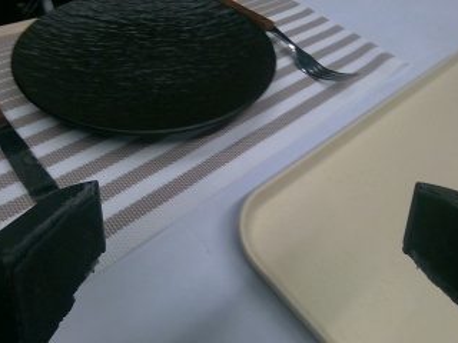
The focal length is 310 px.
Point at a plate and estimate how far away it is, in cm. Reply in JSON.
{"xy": [136, 67], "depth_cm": 26.1}
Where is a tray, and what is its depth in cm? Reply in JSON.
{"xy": [444, 137], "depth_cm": 25.4}
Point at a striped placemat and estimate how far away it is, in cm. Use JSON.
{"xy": [159, 175], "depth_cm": 20.5}
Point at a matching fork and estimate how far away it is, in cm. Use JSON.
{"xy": [309, 66], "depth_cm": 30.1}
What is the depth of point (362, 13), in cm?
39.3
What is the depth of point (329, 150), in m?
0.224
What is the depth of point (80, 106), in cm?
21.5
